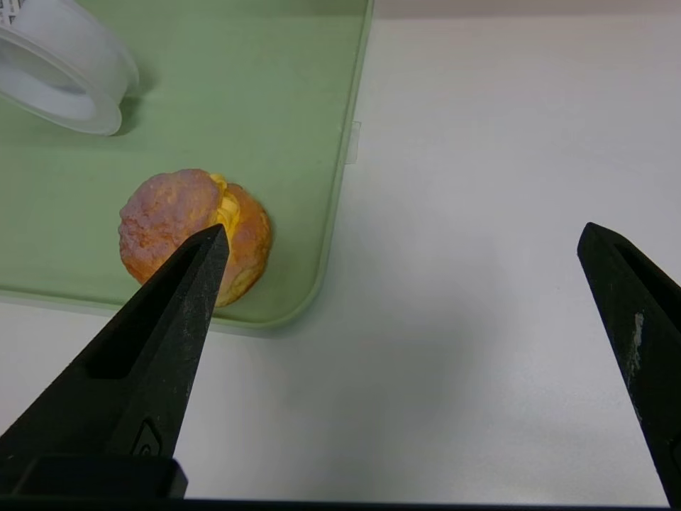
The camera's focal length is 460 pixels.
Q1. What's the camera's distance to pixel (484, 431)? Roughly is fine.
A1. 22 centimeters

Q2. What distance is pixel (107, 277) from the camera at? Roughly is fine.
A2. 29 centimeters

Q3. Judging by depth only, is pixel (423, 398) nearer to the viewer than pixel (205, 138)?
A3. yes

Q4. How far from the camera would you say pixel (306, 407) is? Roughly is fine.
A4. 24 centimeters

Q5. What's the camera depth reading for pixel (652, 227)? Roughly is fine.
A5. 23 centimeters

